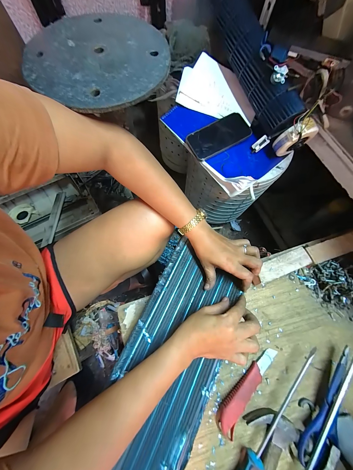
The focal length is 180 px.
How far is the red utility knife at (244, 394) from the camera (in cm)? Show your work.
Edge pixels: (268, 348), (223, 435)
Real size across the view ≈ 17.6 cm
Size in the image = √((268 - 223)² + (435 - 348)²) = 98 px
Depth = focal length × real size / size in the image = 180 × 17.6 / 98 = 32.3 cm
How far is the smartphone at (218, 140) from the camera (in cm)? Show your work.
Edge pixels: (191, 150), (246, 122)
Real size across the view ≈ 15.9 cm
Size in the image = √((246 - 191)² + (150 - 122)²) = 62 px
Depth = focal length × real size / size in the image = 180 × 15.9 / 62 = 46.2 cm
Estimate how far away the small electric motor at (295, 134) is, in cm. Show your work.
Edge pixels: (273, 150), (316, 123)
Real size across the view ≈ 12.1 cm
Size in the image = √((316 - 273)² + (150 - 123)²) = 51 px
Depth = focal length × real size / size in the image = 180 × 12.1 / 51 = 42.7 cm
